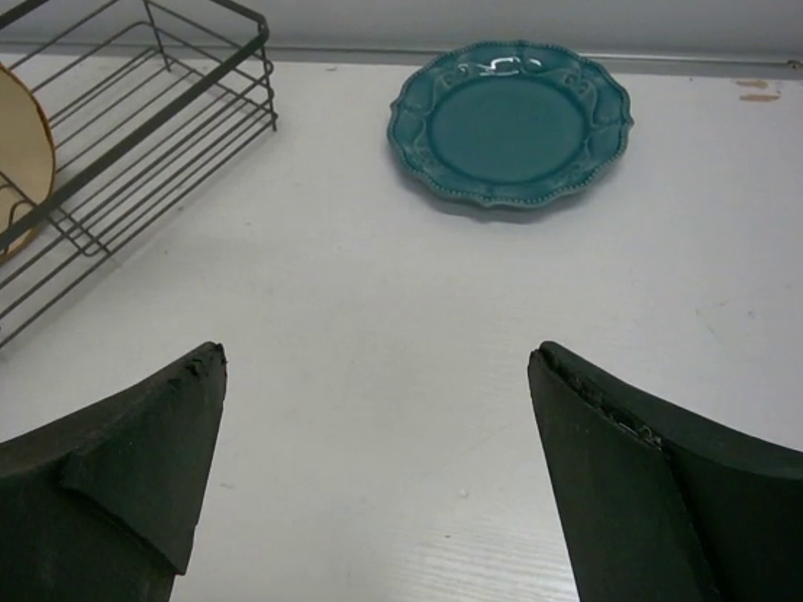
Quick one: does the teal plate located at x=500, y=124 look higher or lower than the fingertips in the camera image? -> higher
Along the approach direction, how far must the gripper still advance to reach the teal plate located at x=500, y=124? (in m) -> 0.341 m
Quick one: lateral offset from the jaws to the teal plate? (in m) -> 0.107 m to the right
